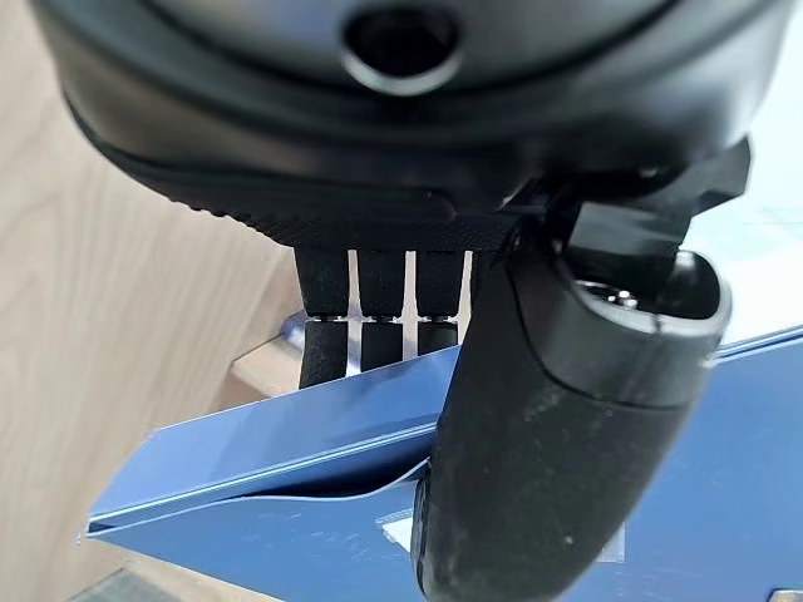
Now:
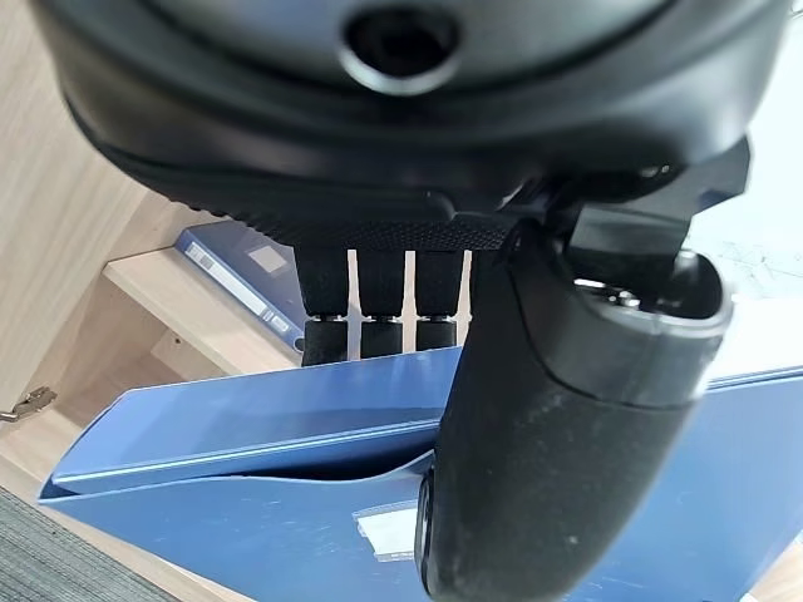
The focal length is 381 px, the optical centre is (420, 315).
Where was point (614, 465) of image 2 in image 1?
on the gripper
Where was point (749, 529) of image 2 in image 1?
out of view
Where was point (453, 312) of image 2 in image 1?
on the gripper
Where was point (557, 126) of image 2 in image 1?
on the gripper
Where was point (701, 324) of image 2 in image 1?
on the gripper
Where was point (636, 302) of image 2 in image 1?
on the gripper
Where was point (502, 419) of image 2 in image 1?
on the gripper
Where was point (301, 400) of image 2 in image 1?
hidden
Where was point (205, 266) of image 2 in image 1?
hidden
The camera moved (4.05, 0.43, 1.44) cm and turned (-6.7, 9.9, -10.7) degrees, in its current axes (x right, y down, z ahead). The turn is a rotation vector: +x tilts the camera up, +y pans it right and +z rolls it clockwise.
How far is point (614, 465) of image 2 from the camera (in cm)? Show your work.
Same point in image 1: it moves with the camera, so can't triangulate
Depth by eye ≈ 6.1 cm
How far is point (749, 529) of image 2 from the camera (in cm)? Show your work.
Same point in image 1: out of view, so can't triangulate
Depth by eye ≈ 15.1 cm
